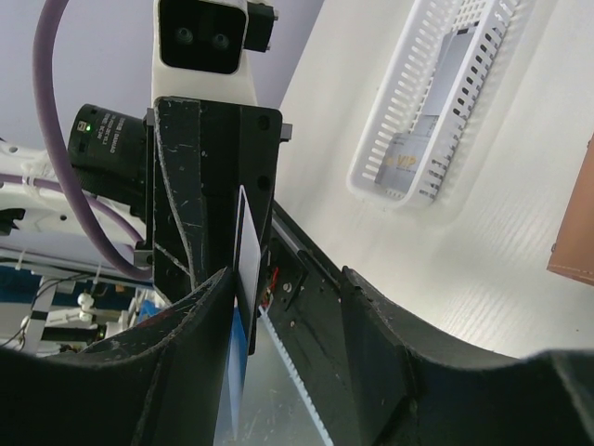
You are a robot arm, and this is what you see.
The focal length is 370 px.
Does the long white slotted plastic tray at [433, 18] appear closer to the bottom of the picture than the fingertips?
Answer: No.
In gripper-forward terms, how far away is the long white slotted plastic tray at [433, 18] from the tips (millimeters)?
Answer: Looks like 335 millimeters.
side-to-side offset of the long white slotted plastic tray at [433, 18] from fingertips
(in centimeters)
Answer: My estimate is 15 centimeters to the right.
